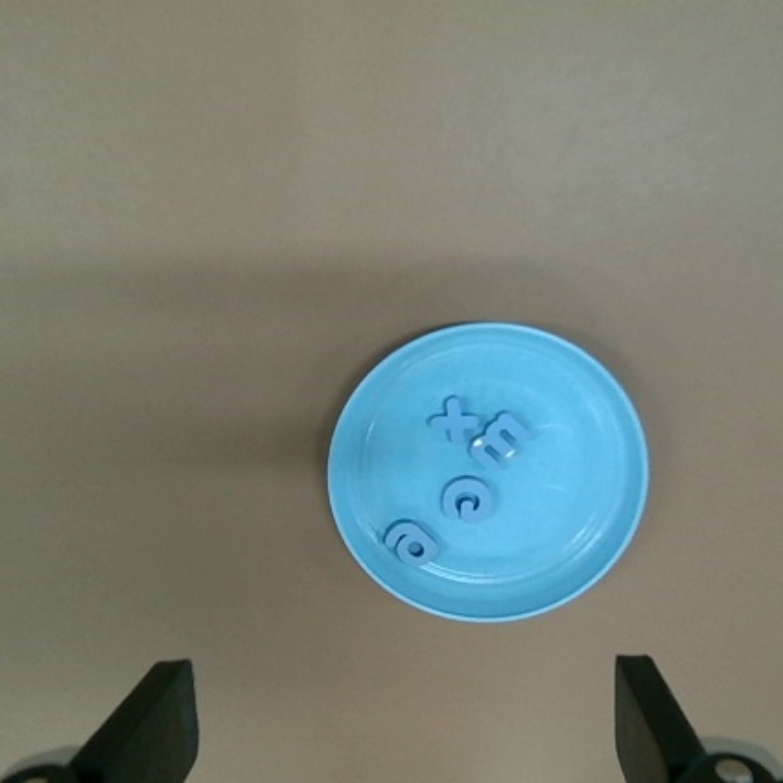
would the blue plate be more than 100 millimetres across
Reply YES or NO.
Answer:
YES
